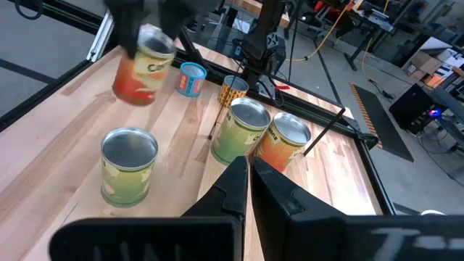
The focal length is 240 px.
the blue can at [192, 78] width across: 5 cm
max dimension of the blue can at [192, 78]: 8 cm
closer one (the patterned can at [233, 90], the red-orange can at [146, 64]): the red-orange can
